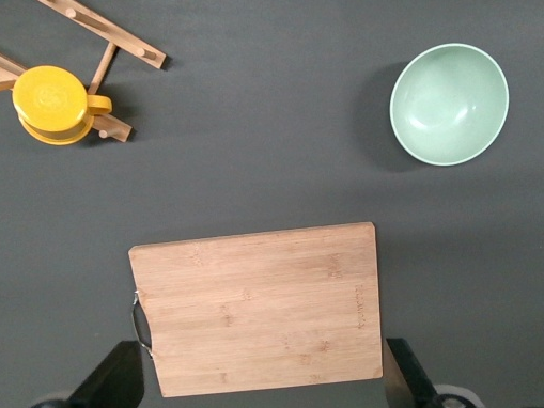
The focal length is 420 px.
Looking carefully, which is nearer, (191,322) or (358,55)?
(358,55)

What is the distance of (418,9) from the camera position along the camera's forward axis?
48.6 centimetres

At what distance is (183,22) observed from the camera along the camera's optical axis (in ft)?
1.65

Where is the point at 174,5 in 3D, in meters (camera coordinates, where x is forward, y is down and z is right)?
(0.497, -0.235, -0.115)

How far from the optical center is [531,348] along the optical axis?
0.59 m

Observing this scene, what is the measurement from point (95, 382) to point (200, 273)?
0.45m

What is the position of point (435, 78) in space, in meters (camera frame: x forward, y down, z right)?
(0.489, -0.151, 0.197)

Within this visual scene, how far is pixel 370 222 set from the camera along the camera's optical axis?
0.55 meters

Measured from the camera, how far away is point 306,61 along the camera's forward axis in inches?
19.93

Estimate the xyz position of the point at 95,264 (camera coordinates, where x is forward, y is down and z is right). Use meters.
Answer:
(0.585, 0.084, -0.245)

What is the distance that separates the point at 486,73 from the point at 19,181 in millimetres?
599

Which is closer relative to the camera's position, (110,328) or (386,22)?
(386,22)

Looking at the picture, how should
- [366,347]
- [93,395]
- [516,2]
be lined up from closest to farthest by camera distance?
1. [93,395]
2. [516,2]
3. [366,347]

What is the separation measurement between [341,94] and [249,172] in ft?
0.50

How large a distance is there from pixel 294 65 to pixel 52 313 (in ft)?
1.59

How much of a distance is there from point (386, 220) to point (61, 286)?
0.46 m

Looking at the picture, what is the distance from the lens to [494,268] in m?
0.56

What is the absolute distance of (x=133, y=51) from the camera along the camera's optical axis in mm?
485

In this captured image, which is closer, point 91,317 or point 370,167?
point 370,167

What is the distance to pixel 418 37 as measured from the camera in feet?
1.62

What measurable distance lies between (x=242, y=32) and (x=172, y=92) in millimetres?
112

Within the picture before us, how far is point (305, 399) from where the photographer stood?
0.63 m

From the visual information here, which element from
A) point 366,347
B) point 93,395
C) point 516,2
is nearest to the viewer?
point 93,395
